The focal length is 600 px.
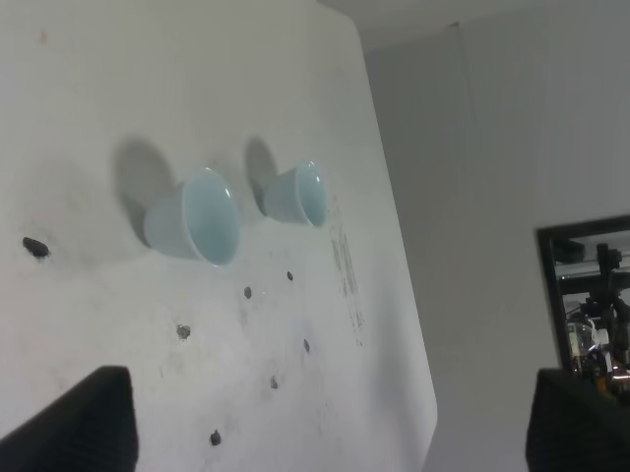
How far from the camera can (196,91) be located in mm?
436

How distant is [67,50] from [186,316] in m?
0.164

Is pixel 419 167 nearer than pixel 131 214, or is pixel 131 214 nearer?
pixel 131 214

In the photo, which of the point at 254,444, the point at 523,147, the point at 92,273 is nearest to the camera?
the point at 92,273

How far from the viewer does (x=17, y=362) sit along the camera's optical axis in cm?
25.4

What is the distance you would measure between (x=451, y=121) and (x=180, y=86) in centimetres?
78.0

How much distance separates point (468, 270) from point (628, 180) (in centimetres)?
32.0

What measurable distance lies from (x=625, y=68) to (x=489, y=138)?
0.242m

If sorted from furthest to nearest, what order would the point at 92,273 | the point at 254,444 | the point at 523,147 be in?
1. the point at 523,147
2. the point at 254,444
3. the point at 92,273

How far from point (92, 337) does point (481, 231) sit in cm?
95.5

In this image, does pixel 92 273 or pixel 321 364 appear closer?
pixel 92 273

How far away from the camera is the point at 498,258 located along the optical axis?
1.152 meters

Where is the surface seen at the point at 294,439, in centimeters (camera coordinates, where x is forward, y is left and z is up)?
(47.4, 1.5, -16.3)

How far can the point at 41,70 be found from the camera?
30.0 cm

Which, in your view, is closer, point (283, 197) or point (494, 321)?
point (283, 197)

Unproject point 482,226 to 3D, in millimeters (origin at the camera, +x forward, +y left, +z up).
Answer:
(1143, -321, 11)

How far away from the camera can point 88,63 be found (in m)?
0.335

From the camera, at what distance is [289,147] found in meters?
0.579

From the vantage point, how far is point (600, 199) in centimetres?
107.4

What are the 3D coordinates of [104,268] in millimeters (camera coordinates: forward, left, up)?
(311, 108, -19)

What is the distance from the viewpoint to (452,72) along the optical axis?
3.565 ft

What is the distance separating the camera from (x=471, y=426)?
1.250 metres

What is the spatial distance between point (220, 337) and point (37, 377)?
150 millimetres
